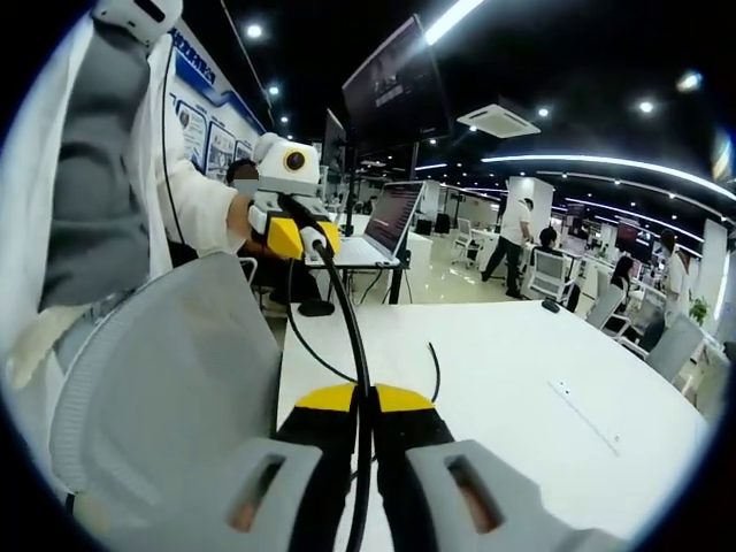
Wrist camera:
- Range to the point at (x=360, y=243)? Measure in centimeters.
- about 89.3 centimeters
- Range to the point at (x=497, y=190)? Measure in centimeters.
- about 506.7 centimeters
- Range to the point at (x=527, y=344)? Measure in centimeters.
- about 57.9 centimeters
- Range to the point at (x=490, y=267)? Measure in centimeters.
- about 366.1 centimeters
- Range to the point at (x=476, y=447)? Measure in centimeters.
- about 5.2 centimeters
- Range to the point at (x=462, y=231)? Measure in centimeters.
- about 459.7 centimeters
